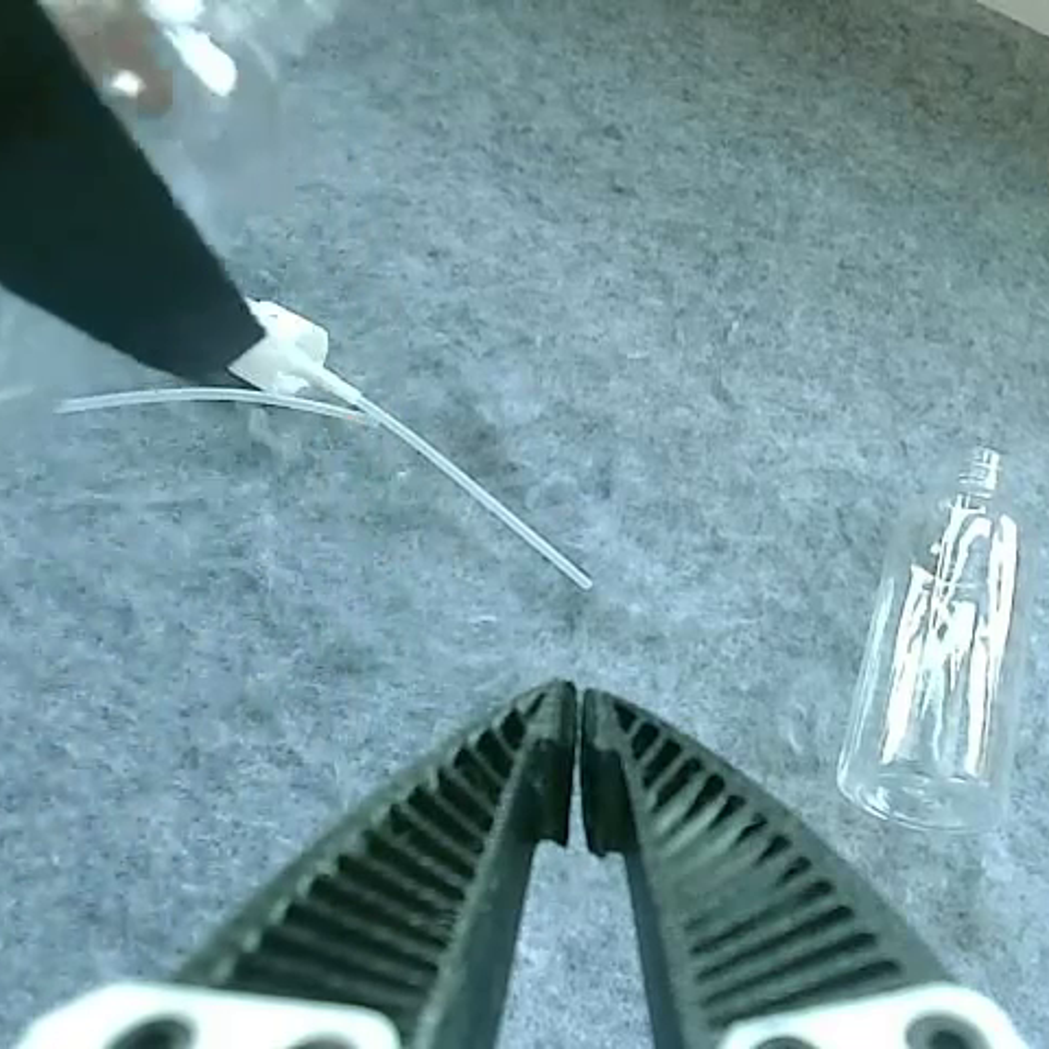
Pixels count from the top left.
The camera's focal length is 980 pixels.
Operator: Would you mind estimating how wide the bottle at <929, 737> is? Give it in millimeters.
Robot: 48 mm
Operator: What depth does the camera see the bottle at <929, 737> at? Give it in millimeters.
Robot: 276 mm
